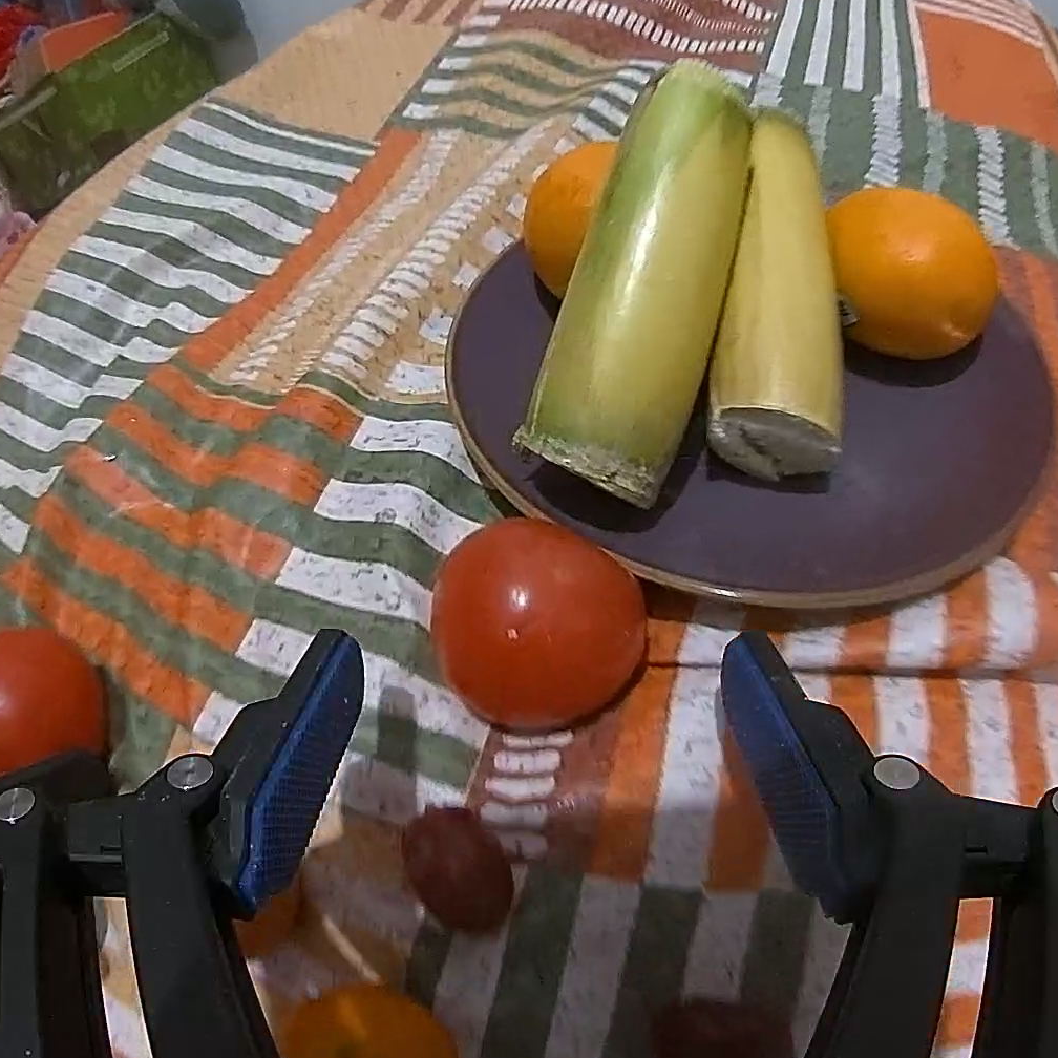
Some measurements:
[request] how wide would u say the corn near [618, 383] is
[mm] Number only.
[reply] 36
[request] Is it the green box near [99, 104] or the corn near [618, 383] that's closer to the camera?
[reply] corn
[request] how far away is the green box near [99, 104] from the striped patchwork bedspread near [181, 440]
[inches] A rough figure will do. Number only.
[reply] 51
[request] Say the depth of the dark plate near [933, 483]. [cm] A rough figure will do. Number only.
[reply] 15
